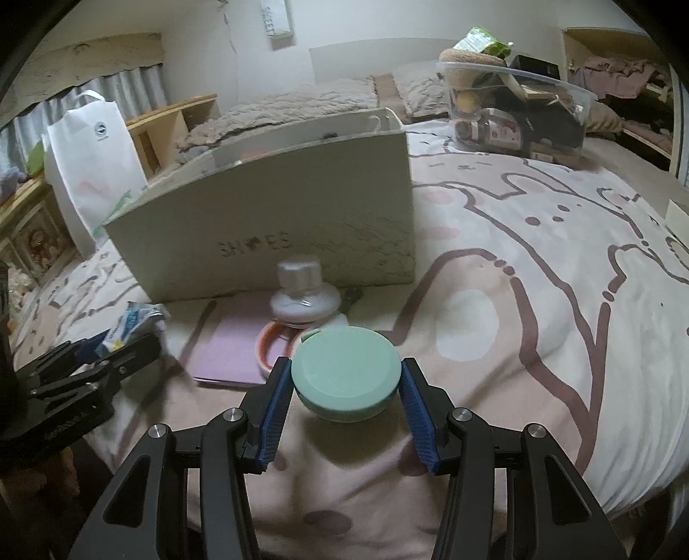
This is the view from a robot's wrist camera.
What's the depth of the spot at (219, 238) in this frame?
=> 189 millimeters
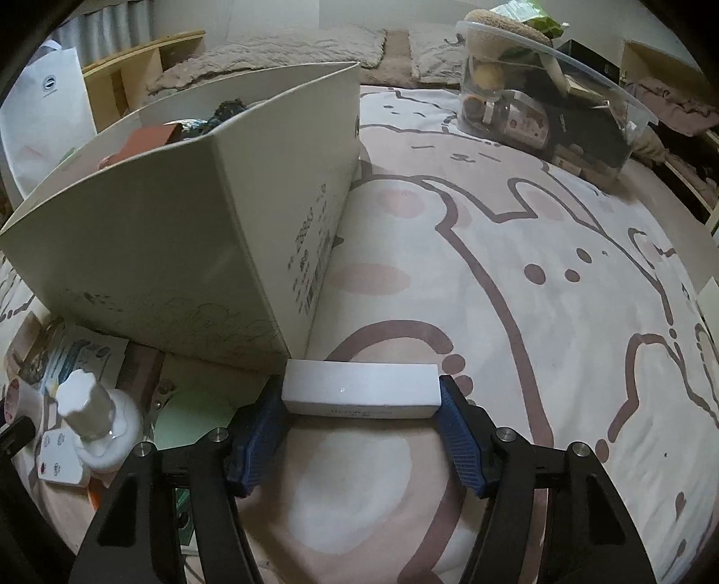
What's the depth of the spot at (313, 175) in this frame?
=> 114 millimeters
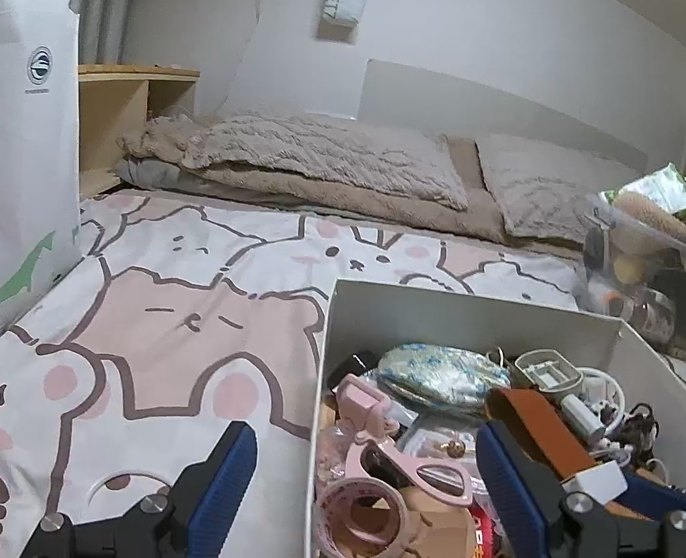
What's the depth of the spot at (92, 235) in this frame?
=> 550 millimeters
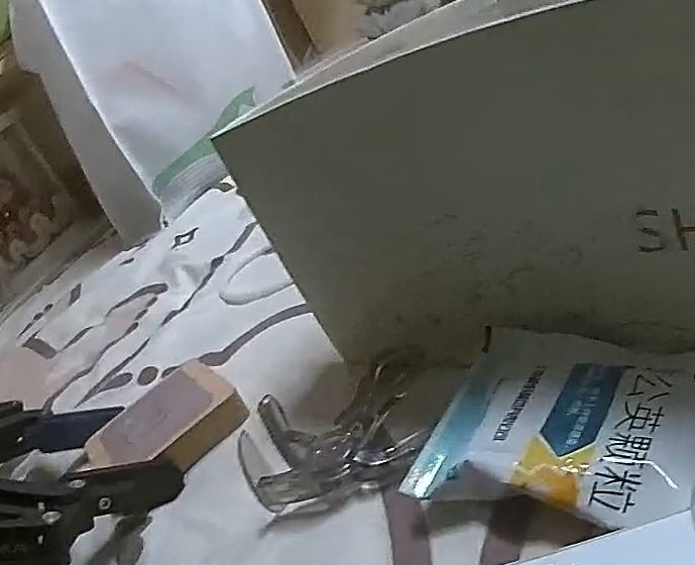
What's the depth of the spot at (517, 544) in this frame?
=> 140 millimeters
